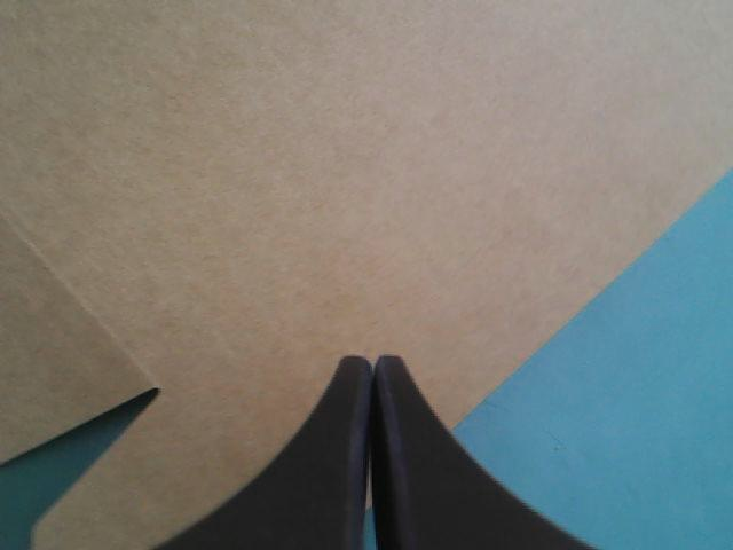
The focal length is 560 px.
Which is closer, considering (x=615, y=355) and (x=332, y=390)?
(x=332, y=390)

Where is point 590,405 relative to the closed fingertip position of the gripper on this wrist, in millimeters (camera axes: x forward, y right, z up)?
(180, 118, -51)

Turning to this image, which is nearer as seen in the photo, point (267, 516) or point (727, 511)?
point (267, 516)

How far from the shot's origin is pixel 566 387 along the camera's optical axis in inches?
11.97

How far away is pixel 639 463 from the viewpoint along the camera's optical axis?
0.30m

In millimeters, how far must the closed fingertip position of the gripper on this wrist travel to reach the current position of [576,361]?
221

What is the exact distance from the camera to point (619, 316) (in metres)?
0.32

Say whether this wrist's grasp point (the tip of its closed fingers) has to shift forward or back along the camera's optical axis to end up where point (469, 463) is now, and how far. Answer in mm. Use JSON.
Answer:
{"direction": "back", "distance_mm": 42}

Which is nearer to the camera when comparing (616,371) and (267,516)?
(267,516)

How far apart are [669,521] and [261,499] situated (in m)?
0.29

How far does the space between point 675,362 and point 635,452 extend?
2.20 inches

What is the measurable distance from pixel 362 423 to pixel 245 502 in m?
0.03

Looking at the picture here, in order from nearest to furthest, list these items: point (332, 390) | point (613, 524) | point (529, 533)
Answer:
point (529, 533) < point (332, 390) < point (613, 524)

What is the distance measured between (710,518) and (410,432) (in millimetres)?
286

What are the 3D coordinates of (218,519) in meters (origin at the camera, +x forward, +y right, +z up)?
(0.064, -0.016, -0.030)

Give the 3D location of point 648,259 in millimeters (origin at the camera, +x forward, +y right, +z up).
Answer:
(334, 166, -6)

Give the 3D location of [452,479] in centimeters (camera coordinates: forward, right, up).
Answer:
(7.5, 1.2, -3.1)

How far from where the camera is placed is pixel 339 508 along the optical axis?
2.65 inches

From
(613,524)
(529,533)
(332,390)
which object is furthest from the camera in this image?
(613,524)

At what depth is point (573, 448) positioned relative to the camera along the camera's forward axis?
29.4cm

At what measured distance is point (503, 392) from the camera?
30.0 centimetres

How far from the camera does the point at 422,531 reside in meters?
0.06

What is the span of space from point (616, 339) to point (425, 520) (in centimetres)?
28.5

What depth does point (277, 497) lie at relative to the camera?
0.229ft

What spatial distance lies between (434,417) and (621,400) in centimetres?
25.2

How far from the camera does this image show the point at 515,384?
0.990 ft
